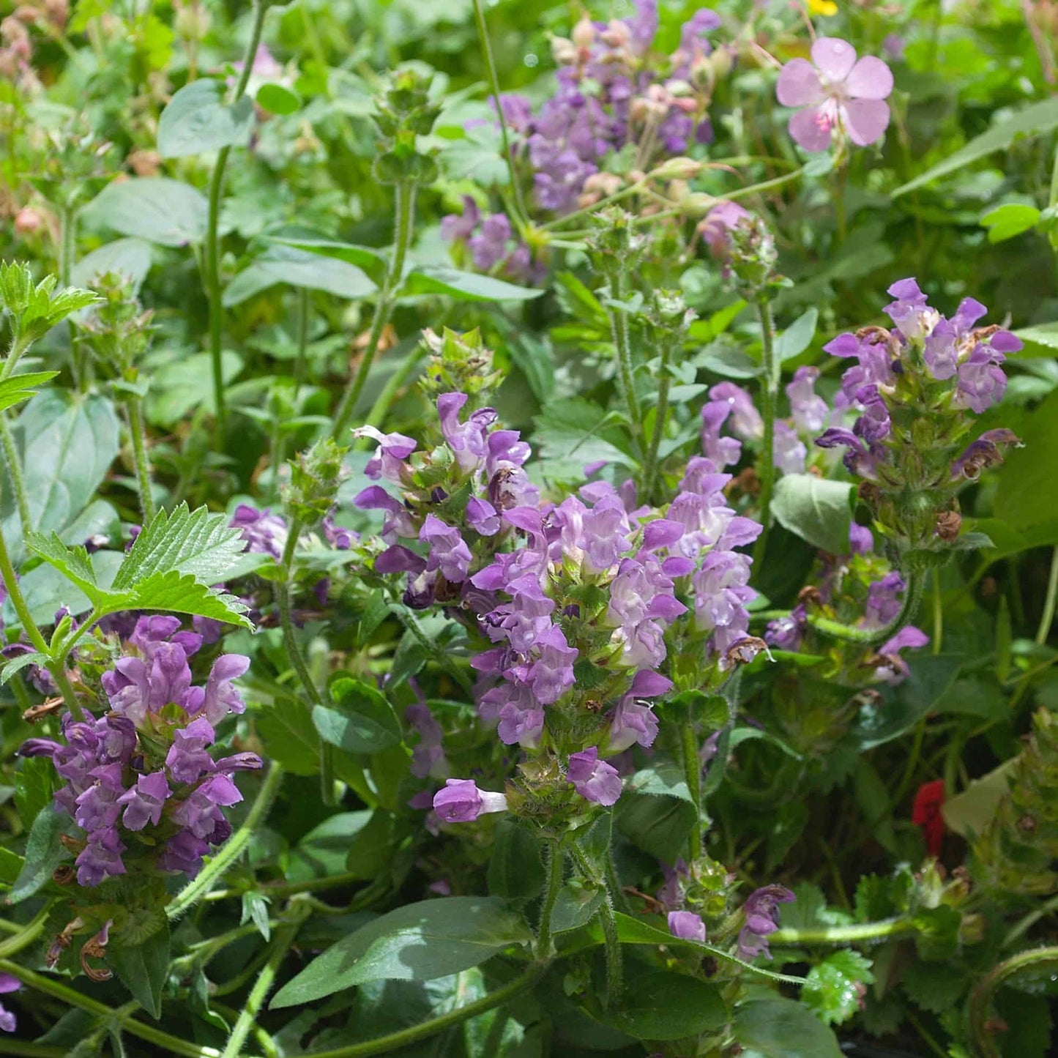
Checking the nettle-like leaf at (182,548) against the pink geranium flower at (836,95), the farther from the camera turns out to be the pink geranium flower.
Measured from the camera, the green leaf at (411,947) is 34.5 cm away.
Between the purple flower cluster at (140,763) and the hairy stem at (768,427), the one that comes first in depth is the purple flower cluster.
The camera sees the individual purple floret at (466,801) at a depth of 33.0 cm.
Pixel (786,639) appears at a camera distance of 41.4 cm.
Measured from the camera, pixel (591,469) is 41.7 cm away.
